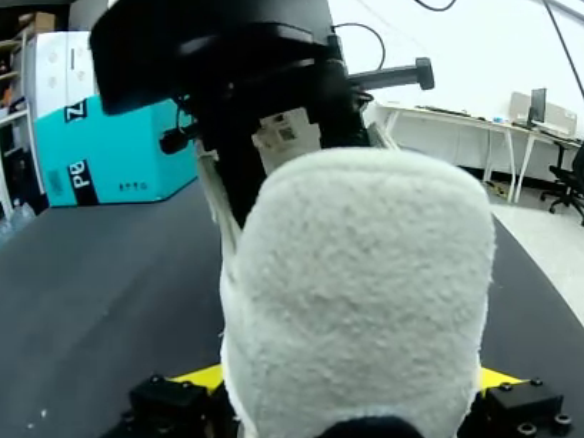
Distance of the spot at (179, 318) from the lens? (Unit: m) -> It's roughly 0.175 meters from the lens.
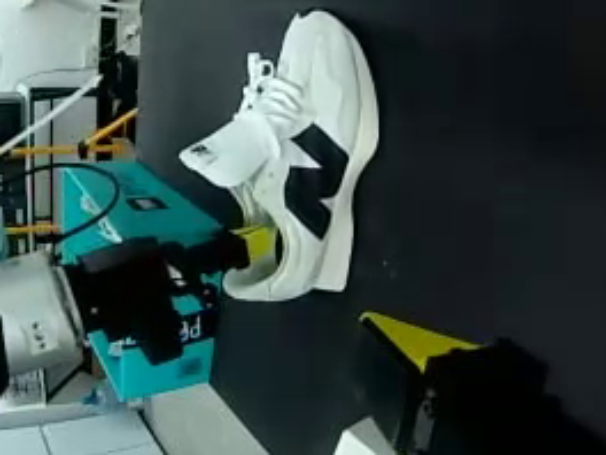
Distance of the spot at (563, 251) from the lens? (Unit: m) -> It's roughly 0.325 meters from the lens.
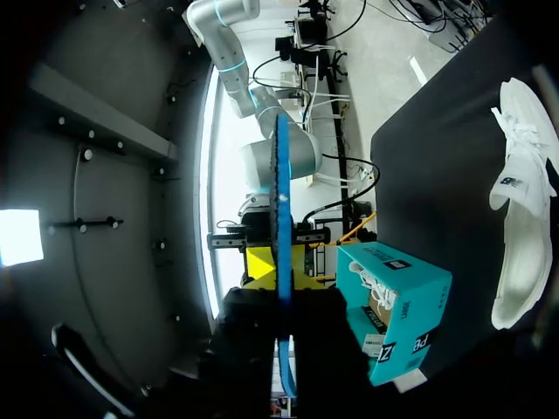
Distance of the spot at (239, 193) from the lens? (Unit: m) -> It's roughly 3.192 meters from the lens.
